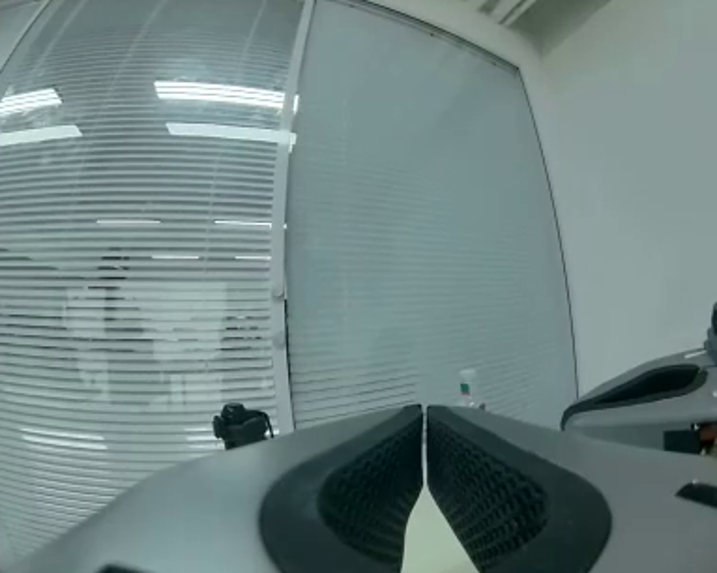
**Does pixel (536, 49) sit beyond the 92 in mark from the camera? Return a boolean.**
False

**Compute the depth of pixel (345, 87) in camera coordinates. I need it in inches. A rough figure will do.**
32

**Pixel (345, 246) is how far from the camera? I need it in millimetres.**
757

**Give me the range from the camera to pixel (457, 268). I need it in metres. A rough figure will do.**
0.85

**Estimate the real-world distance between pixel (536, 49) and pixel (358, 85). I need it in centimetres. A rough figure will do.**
137

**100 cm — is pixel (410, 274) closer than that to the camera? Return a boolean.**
True

